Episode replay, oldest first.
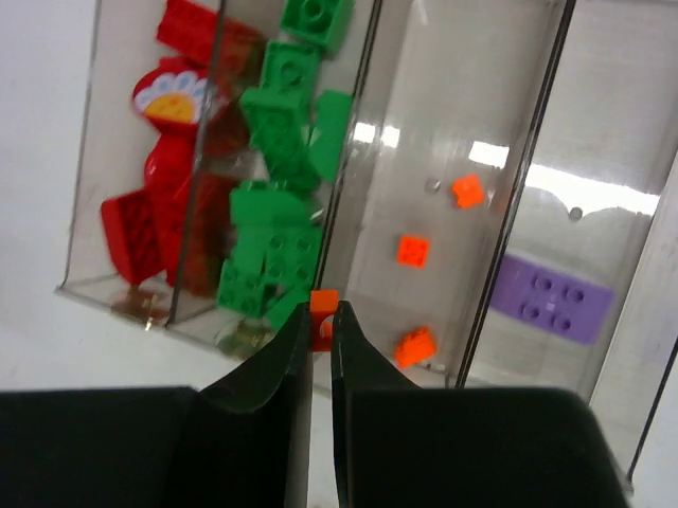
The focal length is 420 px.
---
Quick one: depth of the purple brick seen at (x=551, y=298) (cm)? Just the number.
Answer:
21.4
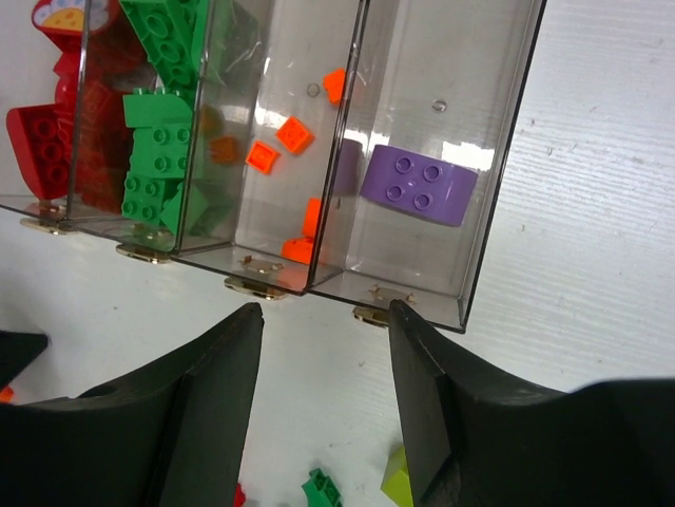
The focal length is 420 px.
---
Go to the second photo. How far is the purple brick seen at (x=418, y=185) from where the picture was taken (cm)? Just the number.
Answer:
22.9
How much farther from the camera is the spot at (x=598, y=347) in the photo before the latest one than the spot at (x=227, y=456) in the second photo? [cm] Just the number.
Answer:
13.1
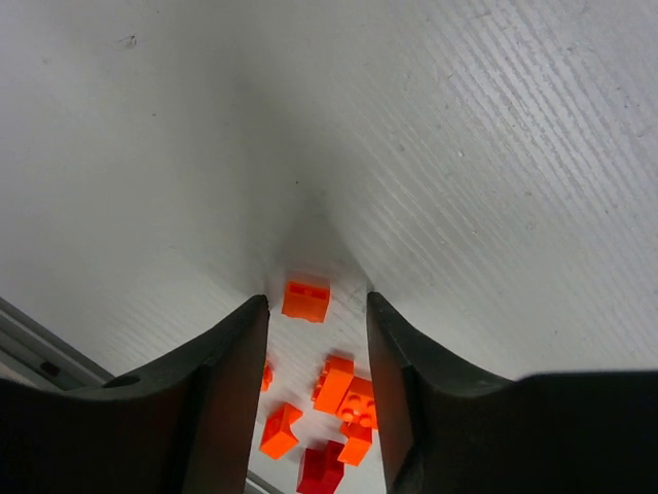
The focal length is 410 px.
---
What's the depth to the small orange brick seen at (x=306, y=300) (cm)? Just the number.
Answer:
14.6
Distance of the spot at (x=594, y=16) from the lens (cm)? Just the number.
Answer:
10.8
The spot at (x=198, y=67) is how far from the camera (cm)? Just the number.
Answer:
12.0
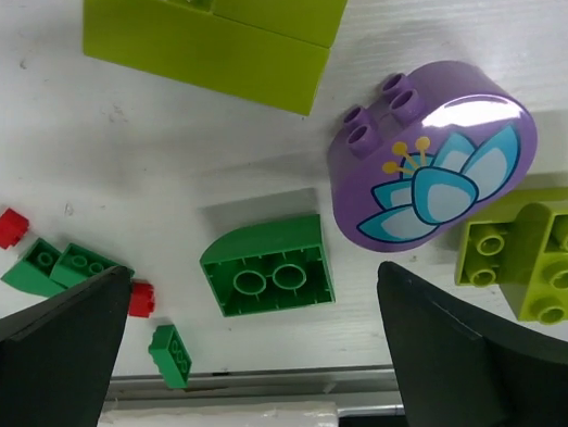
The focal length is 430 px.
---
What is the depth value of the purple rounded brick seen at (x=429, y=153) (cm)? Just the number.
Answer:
12.6
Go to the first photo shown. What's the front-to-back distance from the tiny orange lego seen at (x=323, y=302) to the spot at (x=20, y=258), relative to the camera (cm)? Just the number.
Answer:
20.8
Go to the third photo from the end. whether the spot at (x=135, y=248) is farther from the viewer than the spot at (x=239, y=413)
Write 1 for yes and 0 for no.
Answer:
1
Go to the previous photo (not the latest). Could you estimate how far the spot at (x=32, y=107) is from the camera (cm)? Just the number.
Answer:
12.8
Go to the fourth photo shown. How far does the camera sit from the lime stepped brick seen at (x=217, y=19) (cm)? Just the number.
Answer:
10.6
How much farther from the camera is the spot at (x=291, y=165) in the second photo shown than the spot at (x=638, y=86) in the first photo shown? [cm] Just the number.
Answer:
5.8
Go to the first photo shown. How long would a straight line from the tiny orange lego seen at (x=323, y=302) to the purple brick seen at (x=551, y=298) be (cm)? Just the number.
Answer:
13.8
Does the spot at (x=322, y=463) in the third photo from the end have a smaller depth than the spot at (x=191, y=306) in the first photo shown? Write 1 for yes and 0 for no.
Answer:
0
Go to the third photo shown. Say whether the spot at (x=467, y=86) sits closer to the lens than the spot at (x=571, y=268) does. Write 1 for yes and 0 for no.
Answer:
1
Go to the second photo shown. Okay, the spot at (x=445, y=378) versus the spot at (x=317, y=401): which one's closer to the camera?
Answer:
spot at (x=445, y=378)
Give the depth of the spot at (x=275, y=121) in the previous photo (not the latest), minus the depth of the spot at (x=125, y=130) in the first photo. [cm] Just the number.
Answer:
-17.5
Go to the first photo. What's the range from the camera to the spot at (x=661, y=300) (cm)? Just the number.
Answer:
22.0
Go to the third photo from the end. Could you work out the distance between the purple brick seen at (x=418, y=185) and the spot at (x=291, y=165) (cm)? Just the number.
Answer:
8.6
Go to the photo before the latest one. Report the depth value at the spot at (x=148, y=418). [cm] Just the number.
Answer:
4.8
